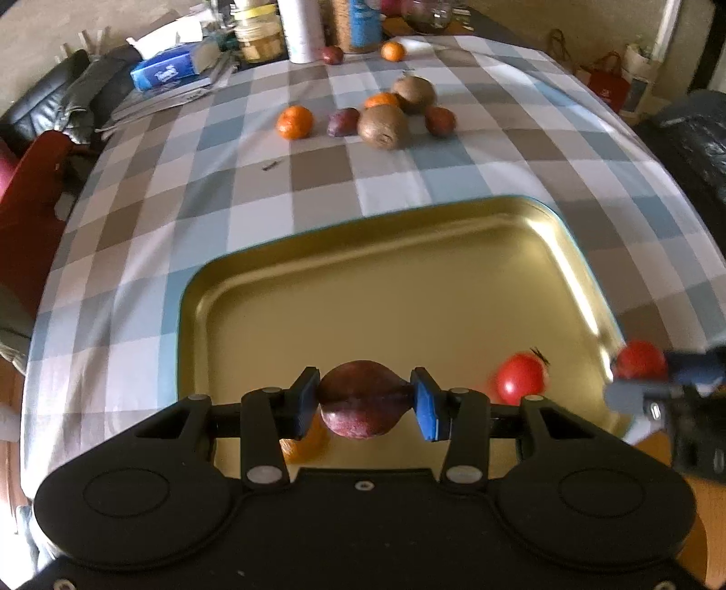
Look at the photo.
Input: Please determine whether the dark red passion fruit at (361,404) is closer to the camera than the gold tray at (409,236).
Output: Yes.
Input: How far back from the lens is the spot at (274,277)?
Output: 26.7 centimetres.
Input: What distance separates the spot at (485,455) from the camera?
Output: 6.5 centimetres.
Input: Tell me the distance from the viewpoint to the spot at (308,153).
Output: 34.8 centimetres.
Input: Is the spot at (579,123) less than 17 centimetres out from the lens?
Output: No.
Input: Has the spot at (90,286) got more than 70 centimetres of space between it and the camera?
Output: No.
